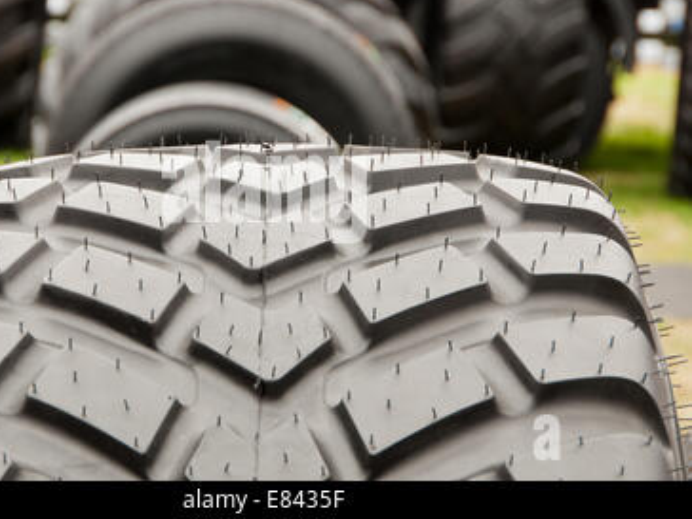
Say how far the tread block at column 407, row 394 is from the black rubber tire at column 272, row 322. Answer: 0.12 m
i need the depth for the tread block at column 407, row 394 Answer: 1.51 m
